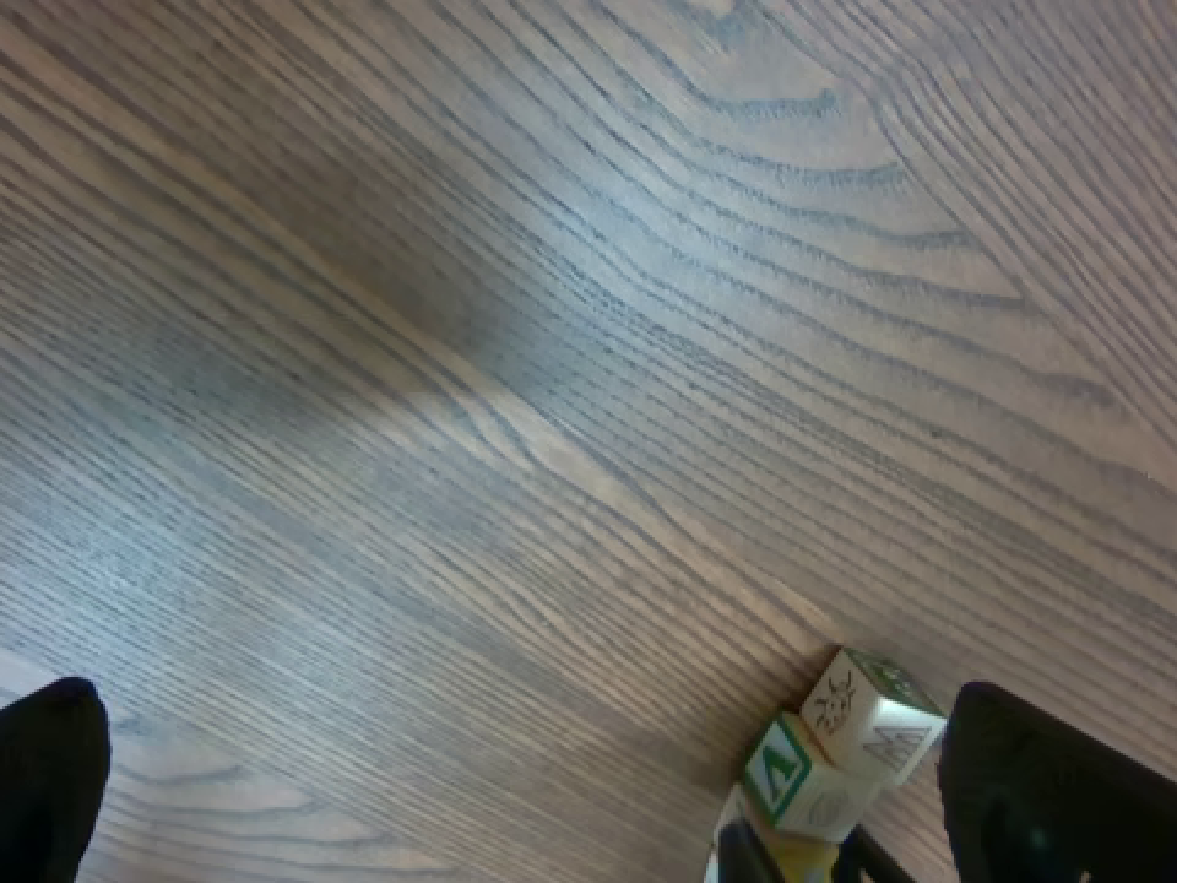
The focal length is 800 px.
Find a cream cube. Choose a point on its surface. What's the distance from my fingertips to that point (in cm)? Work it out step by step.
Where the fingertips would meet: at (505, 724), depth ≈ 9.5 cm
Cream cube: at (807, 798), depth ≈ 27.3 cm
Forward = object depth - fingertip depth = 27.3 - 9.5 = 17.8 cm
Right of the fingertips ≈ 10.2 cm
Down from the fingertips ≈ 8.9 cm
Straight-line distance = √(forward² + right² + down²) = √(17.8² + 10.2² + 8.9²) = 22.4 cm
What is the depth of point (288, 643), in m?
0.260
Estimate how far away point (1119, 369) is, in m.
0.264
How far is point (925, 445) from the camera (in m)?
0.264
